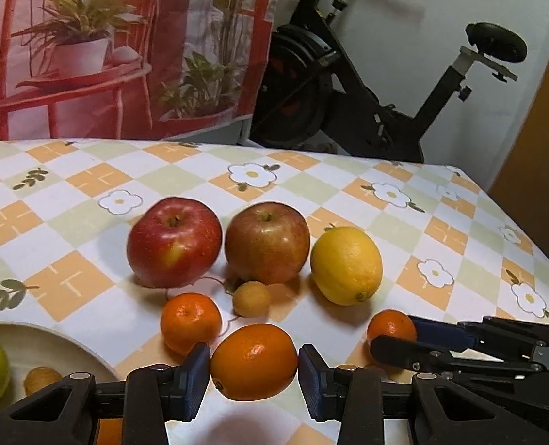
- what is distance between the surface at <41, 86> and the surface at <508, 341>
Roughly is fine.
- 0.89 meters
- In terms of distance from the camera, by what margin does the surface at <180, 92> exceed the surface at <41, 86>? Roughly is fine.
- 0.37 meters
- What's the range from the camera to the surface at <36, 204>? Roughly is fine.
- 0.30 meters
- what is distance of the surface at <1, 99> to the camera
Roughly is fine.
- 0.57 meters
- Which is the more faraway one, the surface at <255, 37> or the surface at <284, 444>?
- the surface at <255, 37>
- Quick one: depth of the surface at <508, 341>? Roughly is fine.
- 0.20 meters
